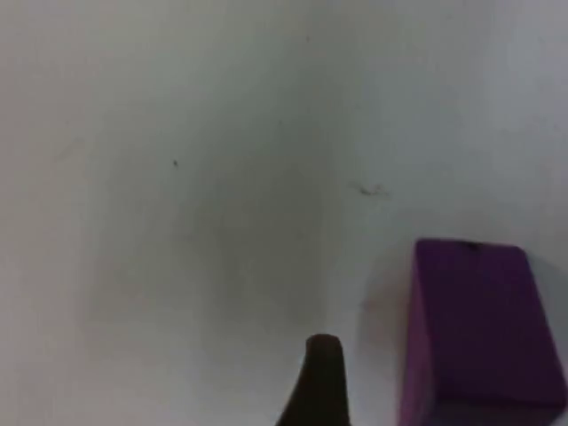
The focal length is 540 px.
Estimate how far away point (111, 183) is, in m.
0.14
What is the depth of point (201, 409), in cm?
14.4
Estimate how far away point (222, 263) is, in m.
0.14
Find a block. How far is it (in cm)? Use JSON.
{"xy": [479, 329], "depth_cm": 12.1}
